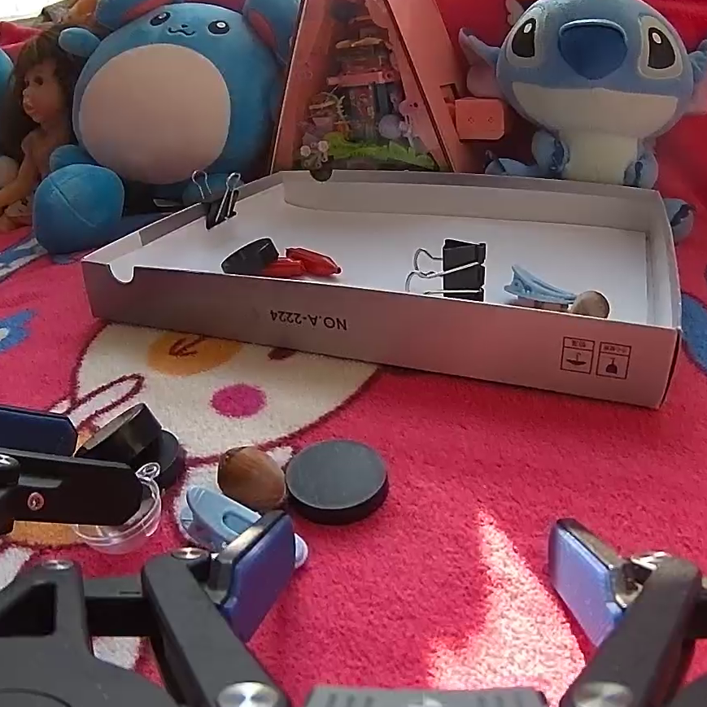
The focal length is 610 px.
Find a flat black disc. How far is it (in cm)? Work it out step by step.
Position in the image: (338, 482)
Endpoints: (285, 487), (388, 477)
Size in the image = √((388 − 285)² + (487 − 477)²) = 103 px
Actual size ≈ 3.3 cm
Depth = focal length × actual size ÷ size in the image = 610 × 3.3 ÷ 103 = 19.5 cm
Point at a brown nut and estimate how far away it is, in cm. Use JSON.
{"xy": [250, 480], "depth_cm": 17.8}
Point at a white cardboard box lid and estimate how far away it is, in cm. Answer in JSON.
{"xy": [435, 342], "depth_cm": 23.9}
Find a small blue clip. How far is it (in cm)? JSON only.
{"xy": [216, 512], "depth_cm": 16.2}
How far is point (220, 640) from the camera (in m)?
0.067
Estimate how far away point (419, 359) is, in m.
0.246
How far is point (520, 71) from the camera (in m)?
0.393
